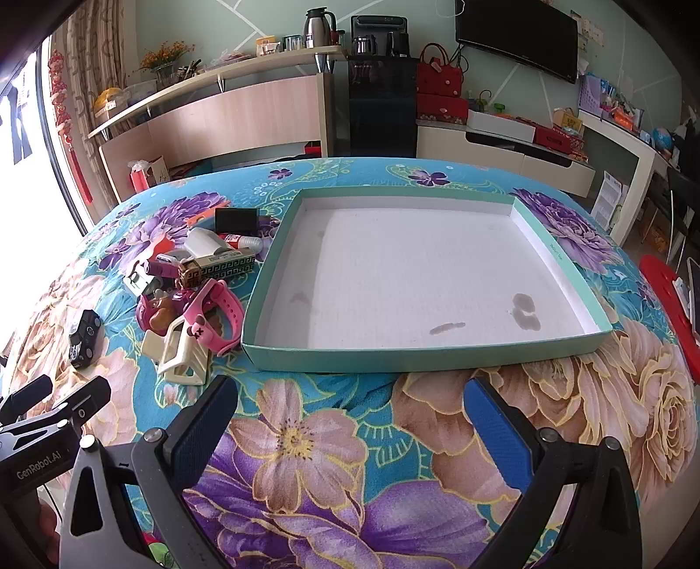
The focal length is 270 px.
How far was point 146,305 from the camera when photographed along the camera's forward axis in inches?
7.14

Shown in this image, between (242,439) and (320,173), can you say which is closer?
(242,439)

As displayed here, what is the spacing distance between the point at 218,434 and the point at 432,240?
0.862ft

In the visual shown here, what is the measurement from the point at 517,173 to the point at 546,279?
56.77 inches

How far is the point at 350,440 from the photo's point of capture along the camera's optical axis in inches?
5.73

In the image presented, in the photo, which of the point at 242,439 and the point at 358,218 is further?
the point at 358,218

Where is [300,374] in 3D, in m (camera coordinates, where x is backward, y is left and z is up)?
(-0.178, 0.033, -0.050)

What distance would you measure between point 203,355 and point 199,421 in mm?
122

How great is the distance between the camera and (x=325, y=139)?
933mm

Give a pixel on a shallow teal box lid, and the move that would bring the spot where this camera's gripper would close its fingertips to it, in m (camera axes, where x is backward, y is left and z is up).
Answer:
(419, 355), offset (-0.025, -0.041, 0.004)

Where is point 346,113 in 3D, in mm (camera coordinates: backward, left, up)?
(-1268, 13, 1080)

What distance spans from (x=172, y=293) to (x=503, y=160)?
1603mm

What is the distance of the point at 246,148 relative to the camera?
1334 millimetres

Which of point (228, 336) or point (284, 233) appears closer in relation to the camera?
point (228, 336)

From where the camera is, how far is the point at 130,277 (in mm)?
237

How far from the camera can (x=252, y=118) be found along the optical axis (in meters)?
1.191

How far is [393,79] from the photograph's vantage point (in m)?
0.907

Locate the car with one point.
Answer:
[83, 337]

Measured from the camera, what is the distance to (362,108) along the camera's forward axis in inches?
40.83
